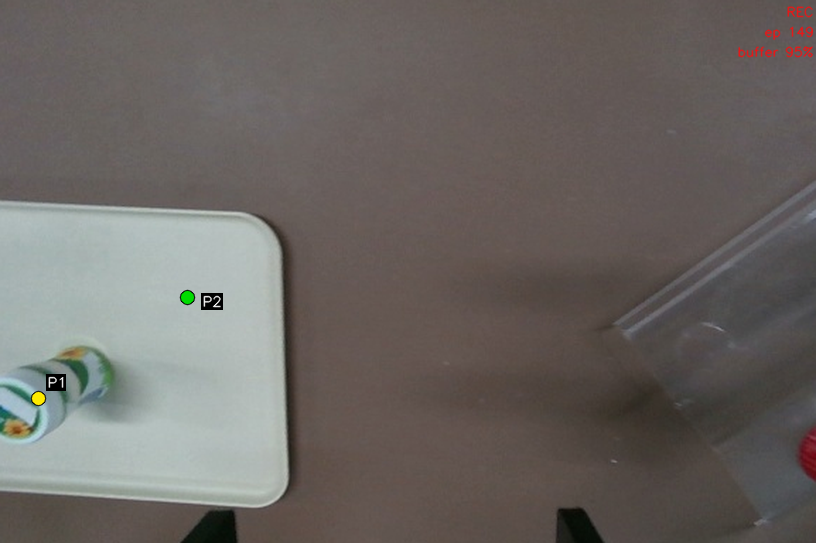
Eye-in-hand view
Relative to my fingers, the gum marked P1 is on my left.
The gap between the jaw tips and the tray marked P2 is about 36.8 cm.
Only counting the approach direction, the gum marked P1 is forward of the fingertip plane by 23.8 cm.
